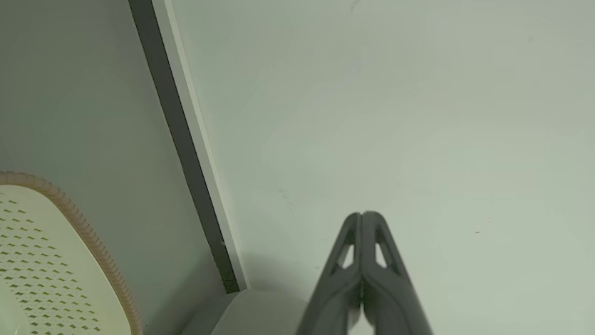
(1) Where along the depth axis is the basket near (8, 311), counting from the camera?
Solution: 44.0 centimeters
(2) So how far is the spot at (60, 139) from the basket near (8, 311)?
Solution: 22.8 centimeters
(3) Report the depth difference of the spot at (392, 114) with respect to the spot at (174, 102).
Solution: -11.4 centimeters
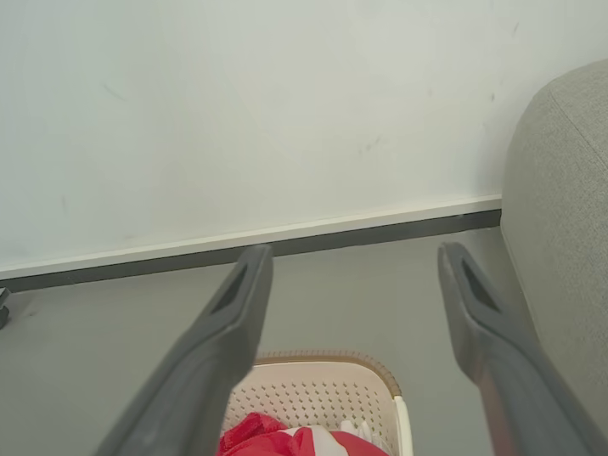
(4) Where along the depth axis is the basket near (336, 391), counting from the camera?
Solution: 48.9 centimeters
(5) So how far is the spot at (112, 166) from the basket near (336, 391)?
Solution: 52.9 centimeters
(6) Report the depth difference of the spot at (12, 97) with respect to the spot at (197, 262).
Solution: -16.6 centimeters
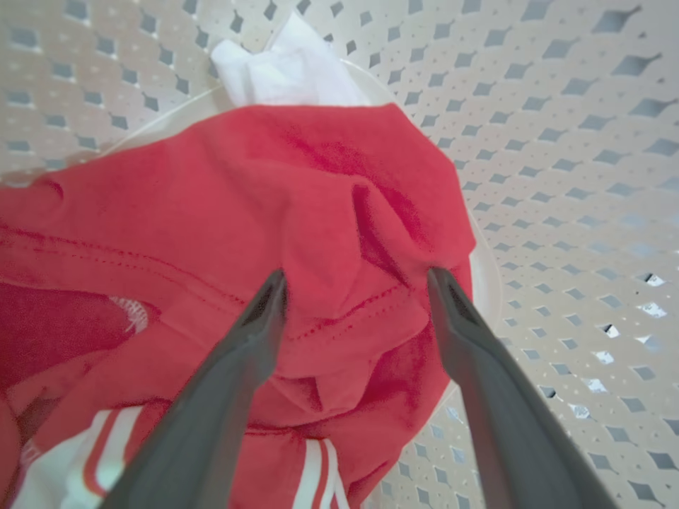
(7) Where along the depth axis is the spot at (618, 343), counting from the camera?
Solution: 11.1 centimeters
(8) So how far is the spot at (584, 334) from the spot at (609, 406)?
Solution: 2.7 centimeters
